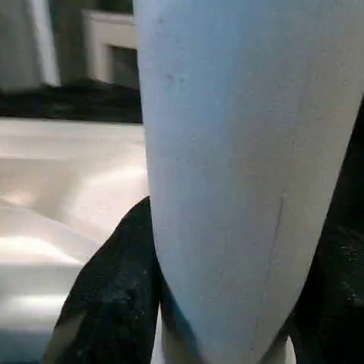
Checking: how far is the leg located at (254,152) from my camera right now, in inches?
1.9 inches, roughly.
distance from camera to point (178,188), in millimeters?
I'd estimate 57 millimeters.
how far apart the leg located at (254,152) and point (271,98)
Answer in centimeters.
Best guess: 0.9 centimeters.
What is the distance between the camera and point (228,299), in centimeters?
About 6.4 centimeters from the camera.
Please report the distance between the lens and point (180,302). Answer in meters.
Maybe 0.070 meters.
